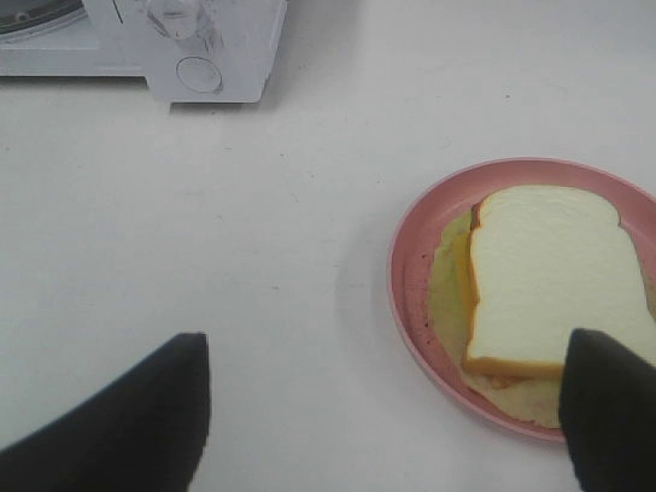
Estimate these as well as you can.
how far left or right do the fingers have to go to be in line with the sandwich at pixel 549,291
For the sandwich at pixel 549,291: 10.0 cm right.
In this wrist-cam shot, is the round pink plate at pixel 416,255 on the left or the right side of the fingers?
I'd say right.
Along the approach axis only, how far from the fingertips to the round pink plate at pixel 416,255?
It's 28.4 cm.
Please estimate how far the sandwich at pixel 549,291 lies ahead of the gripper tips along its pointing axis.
I'd say 21.1 cm.
